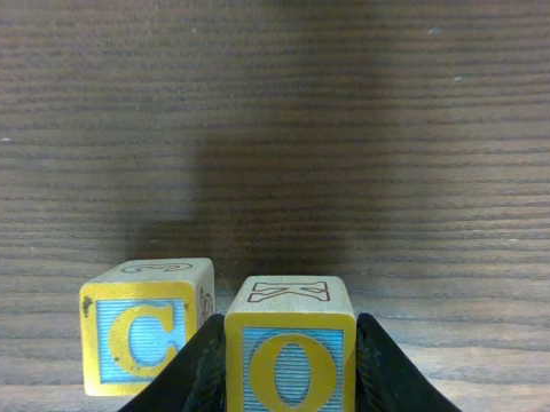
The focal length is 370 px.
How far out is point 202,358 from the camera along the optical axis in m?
0.07

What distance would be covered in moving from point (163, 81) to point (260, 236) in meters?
0.06

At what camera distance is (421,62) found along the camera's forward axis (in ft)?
0.40

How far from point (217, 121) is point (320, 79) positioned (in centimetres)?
3.7

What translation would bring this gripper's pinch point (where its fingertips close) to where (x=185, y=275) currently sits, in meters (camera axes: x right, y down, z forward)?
(-0.026, -0.015, 0.008)

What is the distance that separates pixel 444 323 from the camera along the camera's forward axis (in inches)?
5.02

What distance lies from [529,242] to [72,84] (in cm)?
16.3

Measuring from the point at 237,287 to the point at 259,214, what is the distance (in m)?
0.03

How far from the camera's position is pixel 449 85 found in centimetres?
12.3

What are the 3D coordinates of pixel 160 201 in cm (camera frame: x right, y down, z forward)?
(-3.8, -0.1, 12.4)

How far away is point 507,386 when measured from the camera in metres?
0.13

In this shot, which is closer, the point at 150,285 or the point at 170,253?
the point at 150,285

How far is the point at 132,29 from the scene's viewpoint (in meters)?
0.12

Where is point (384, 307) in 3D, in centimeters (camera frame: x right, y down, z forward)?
(3.8, 3.5, 12.7)

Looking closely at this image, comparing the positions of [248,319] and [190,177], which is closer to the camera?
[248,319]

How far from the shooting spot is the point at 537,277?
0.13m

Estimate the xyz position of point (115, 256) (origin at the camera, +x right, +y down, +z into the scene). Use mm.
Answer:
(-53, 17, 125)

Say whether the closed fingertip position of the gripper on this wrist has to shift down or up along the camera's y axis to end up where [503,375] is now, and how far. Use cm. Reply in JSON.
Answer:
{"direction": "down", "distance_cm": 2.7}

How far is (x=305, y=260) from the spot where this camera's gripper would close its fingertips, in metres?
0.04

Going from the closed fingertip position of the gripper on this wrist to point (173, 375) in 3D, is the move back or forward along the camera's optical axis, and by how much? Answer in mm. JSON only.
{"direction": "back", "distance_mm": 31}

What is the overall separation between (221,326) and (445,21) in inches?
4.65

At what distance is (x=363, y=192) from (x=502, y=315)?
66 millimetres

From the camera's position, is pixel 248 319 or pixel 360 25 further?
pixel 360 25

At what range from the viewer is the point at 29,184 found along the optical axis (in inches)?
4.87

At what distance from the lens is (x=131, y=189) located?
12.4 cm
